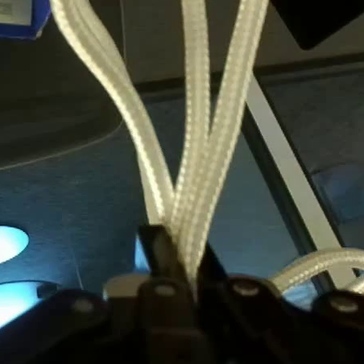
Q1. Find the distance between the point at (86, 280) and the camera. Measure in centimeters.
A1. 449.1

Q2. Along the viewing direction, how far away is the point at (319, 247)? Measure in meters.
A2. 2.499

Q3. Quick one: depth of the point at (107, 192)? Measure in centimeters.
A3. 348.8

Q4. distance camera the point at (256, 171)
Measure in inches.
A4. 109.4

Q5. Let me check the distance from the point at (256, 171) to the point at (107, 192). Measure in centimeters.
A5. 105.0

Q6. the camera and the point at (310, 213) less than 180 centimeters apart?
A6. no

